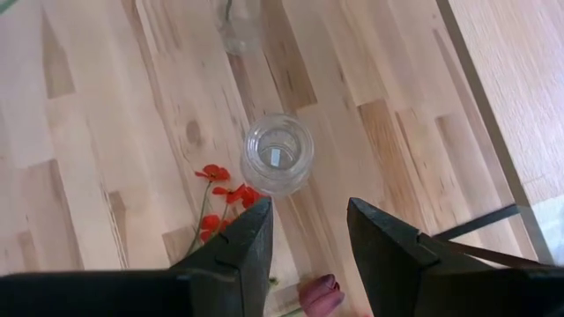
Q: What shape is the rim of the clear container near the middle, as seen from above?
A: Round
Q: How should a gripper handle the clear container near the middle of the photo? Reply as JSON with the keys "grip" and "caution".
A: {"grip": "close gently on the sides and lift it upright", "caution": "it looks like glass, so avoid squeezing hard or knocking it over"}
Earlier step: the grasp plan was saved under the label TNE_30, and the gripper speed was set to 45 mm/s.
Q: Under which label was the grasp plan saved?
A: The grasp plan was saved under the label TNE_30.
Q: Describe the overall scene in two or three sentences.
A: A black gripper reaches over a light wooden surface made of joined planks. Clear glass containers stand on it, and bright red flowers and a dark pinkish-red flower lie nearby.
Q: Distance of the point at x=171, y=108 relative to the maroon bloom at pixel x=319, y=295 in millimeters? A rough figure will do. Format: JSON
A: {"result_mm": 269}
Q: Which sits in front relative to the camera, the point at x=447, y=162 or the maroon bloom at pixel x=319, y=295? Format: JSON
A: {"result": "maroon bloom at pixel x=319, y=295"}
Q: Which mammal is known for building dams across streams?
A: The beaver
